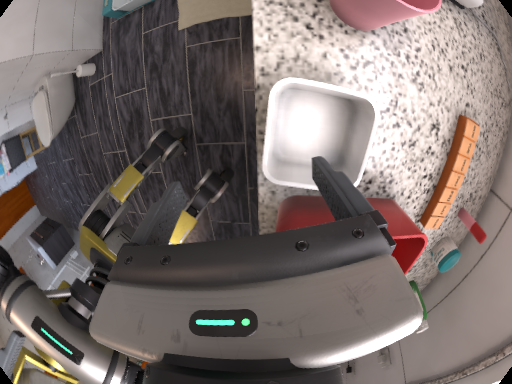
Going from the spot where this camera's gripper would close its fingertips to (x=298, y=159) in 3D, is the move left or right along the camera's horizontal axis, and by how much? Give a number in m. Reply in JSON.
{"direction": "right", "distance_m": 0.060}

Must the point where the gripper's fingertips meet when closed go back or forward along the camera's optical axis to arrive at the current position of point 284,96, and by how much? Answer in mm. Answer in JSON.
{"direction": "forward", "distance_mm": 30}

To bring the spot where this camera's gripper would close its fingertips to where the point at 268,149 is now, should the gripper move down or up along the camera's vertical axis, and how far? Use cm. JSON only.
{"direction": "up", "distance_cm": 2.9}

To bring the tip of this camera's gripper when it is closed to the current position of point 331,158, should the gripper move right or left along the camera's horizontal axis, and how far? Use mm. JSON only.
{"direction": "right", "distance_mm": 101}

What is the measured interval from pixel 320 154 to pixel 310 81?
0.323ft

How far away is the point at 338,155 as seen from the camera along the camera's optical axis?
0.21 m

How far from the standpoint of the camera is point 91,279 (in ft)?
1.03

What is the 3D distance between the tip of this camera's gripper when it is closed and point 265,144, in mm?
40

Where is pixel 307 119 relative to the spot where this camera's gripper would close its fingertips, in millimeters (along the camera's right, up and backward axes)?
(67, 70, -41)

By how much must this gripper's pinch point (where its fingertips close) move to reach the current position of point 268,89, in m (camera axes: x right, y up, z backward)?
(0.023, 0.102, -0.031)

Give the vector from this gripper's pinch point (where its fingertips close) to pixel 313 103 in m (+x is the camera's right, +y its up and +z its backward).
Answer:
(0.072, 0.086, -0.030)

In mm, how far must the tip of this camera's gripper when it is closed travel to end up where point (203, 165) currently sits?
1057

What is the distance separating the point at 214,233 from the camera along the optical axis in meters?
1.46

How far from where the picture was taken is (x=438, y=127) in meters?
0.16

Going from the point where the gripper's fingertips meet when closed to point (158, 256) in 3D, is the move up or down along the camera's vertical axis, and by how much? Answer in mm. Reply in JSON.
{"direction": "down", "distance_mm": 36}

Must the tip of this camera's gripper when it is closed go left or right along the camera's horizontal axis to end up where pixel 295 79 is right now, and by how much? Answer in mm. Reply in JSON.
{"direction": "right", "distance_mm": 42}

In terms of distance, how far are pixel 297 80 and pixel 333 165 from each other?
118 mm

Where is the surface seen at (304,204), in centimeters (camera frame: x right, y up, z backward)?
(5.9, -1.5, -22.3)

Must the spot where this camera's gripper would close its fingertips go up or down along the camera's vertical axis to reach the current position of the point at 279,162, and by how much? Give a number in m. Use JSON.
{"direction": "up", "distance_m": 0.024}

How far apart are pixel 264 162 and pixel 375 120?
11.5cm
